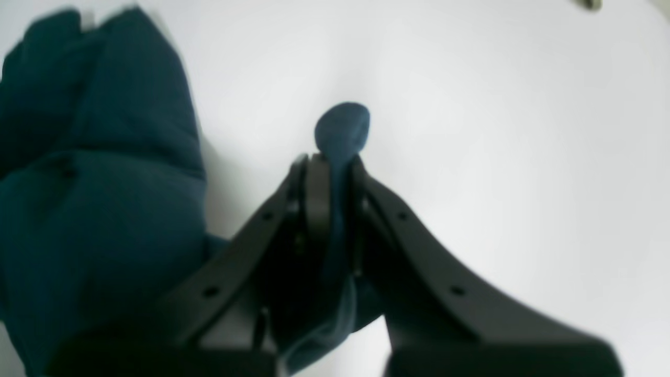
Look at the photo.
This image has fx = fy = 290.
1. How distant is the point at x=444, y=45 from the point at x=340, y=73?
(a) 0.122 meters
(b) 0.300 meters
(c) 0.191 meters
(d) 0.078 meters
(a)
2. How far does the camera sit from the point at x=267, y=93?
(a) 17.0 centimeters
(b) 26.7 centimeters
(b)
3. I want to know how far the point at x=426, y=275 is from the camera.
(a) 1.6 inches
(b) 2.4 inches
(b)
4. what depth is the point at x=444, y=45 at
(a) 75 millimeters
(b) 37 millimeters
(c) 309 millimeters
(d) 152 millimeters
(c)
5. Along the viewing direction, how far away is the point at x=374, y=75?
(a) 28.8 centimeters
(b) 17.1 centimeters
(a)
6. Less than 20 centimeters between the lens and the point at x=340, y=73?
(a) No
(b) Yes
(a)
